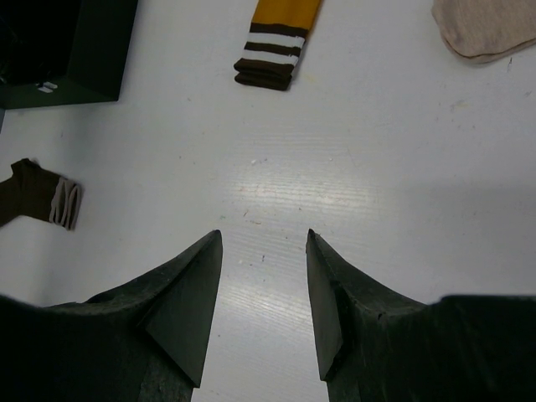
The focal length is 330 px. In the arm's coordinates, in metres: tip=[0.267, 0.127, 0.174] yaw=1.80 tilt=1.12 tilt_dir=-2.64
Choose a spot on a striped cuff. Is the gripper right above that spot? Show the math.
Striped cuff: at (272, 49)
Going straight down, the gripper lands at: (360, 249)
Error right in the picture ≈ -0.083 m
Error up in the picture ≈ 0.215 m
Picture right, in the arm's axes = (cos(yaw), sin(yaw)) = (cos(1.80), sin(1.80)) = (-0.227, 0.974)
Picture up, in the arm's axes = (-sin(yaw), cos(yaw)) = (-0.974, -0.227)
Move = error right × picture right + error up × picture up = -0.083 × (-0.227, 0.974) + 0.215 × (-0.974, -0.227) = (-0.191, -0.130) m
Goal = tip + move = (0.267, 0.127) + (-0.191, -0.130) = (0.076, -0.003) m
Distance to move = √((-0.191)² + (-0.130)²) = 0.231 m
Lined up (within 0.02 m)? 0.231 ≥ 0.02, so no
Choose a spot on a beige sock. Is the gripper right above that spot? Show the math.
Beige sock: at (482, 31)
Going straight down, the gripper lands at: (360, 249)
Error right in the picture ≈ 0.109 m
Error up in the picture ≈ 0.173 m
Picture right, in the arm's axes = (cos(yaw), sin(yaw)) = (cos(1.80), sin(1.80)) = (-0.227, 0.974)
Picture up, in the arm's axes = (-sin(yaw), cos(yaw)) = (-0.974, -0.227)
Move = error right × picture right + error up × picture up = 0.109 × (-0.227, 0.974) + 0.173 × (-0.974, -0.227) = (-0.193, 0.067) m
Goal = tip + move = (0.267, 0.127) + (-0.193, 0.067) = (0.074, 0.194) m
Distance to move = √((-0.193)² + 0.067²) = 0.204 m
Lined up (within 0.02 m)? 0.204 ≥ 0.02, so no
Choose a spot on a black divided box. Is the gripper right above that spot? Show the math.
Black divided box: at (65, 75)
Going straight down, the gripper lands at: (360, 249)
Error right in the picture ≈ -0.346 m
Error up in the picture ≈ 0.220 m
Picture right, in the arm's axes = (cos(yaw), sin(yaw)) = (cos(1.80), sin(1.80)) = (-0.227, 0.974)
Picture up, in the arm's axes = (-sin(yaw), cos(yaw)) = (-0.974, -0.227)
Move = error right × picture right + error up × picture up = -0.346 × (-0.227, 0.974) + 0.220 × (-0.974, -0.227) = (-0.136, -0.387) m
Goal = tip + move = (0.267, 0.127) + (-0.136, -0.387) = (0.131, -0.260) m
Distance to move = √((-0.136)² + (-0.387)²) = 0.410 m
Lined up (within 0.02 m)? 0.410 ≥ 0.02, so no
